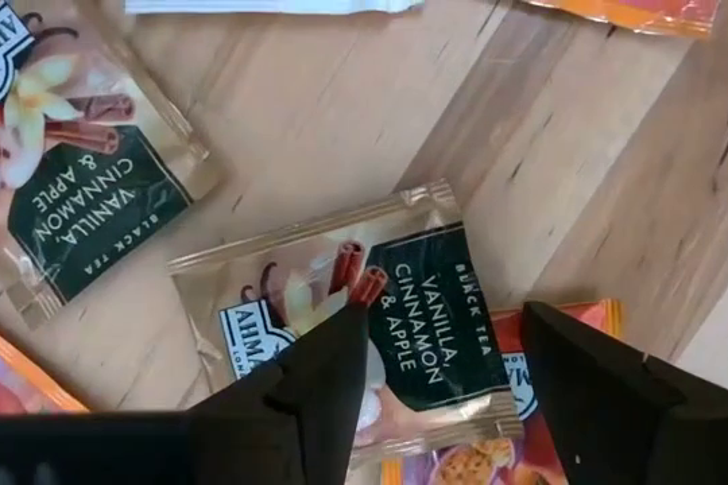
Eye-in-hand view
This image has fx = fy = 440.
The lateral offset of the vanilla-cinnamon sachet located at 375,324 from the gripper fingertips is 1.9cm to the left.
